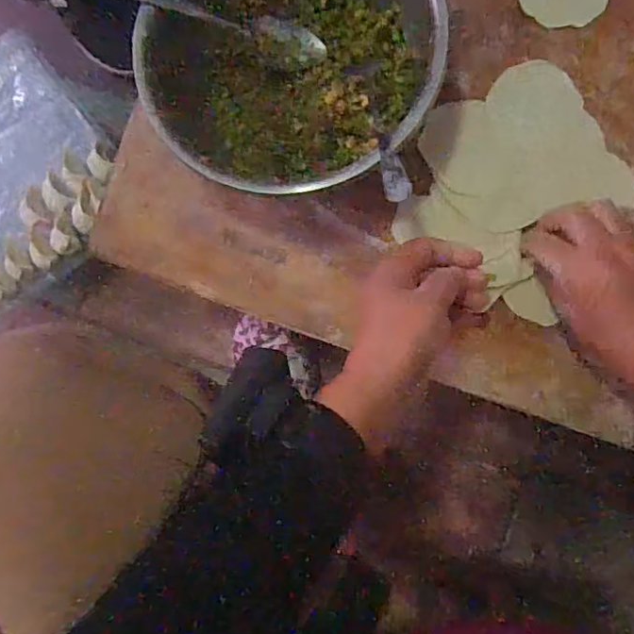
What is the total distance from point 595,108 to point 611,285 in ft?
0.57

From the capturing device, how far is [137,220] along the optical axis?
0.50m

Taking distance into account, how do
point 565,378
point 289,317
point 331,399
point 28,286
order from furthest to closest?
point 28,286, point 289,317, point 565,378, point 331,399

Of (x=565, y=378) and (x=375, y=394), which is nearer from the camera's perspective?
(x=375, y=394)

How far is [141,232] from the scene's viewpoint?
1.621 ft

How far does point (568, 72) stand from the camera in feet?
1.49

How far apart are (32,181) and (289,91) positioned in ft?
1.32

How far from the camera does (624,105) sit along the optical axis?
0.44m

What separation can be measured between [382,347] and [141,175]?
0.932 ft

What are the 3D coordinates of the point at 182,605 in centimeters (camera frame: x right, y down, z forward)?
(-6.8, 14.6, 29.8)

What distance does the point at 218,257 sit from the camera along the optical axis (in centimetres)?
48.2

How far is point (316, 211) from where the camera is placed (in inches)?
18.44

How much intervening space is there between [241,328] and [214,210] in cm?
24.7

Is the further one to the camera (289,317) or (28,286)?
(28,286)

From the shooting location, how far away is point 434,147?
0.46m

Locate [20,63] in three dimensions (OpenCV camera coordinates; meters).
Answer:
(-0.365, -0.313, 0.714)

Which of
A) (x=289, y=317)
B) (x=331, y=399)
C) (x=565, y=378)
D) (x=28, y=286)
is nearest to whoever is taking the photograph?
(x=331, y=399)

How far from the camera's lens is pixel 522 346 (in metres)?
0.44

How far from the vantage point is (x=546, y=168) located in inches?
17.61

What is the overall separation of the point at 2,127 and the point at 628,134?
0.71 m

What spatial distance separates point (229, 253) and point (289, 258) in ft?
0.17

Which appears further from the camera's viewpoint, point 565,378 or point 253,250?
point 253,250

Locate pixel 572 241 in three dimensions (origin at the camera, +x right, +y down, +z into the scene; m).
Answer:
(0.175, -0.052, 0.380)
